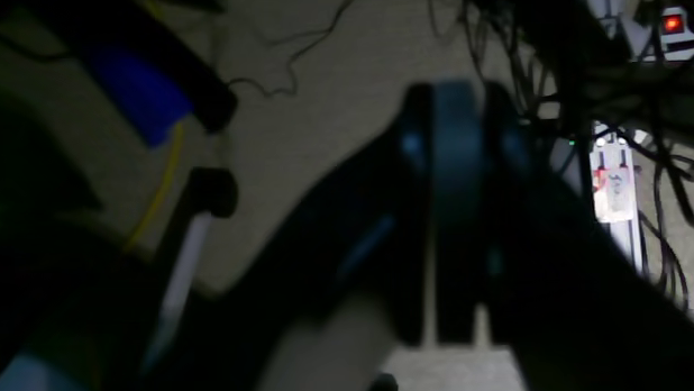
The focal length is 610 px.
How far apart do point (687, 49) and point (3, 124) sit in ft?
3.240

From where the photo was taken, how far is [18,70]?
98.2 centimetres

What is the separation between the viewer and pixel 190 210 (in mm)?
964

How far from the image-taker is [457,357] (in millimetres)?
996

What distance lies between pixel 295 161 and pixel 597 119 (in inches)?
18.24

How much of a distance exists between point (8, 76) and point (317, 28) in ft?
1.495

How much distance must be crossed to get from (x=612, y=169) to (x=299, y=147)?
469 millimetres

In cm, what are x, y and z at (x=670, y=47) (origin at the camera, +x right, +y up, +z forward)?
(43.4, 19.9, 75.4)

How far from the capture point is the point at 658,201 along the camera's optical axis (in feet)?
2.780

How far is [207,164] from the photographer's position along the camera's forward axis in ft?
3.258

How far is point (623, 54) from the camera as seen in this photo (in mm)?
768

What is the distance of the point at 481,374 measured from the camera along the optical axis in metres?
0.994

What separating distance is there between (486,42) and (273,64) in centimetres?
31.9

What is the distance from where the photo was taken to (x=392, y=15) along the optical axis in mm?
888

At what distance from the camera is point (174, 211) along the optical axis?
97.8cm

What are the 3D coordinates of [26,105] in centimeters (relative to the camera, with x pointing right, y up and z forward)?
(-46.0, 13.4, 98.9)

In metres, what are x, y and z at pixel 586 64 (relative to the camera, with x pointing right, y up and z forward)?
(0.320, 0.175, 0.771)
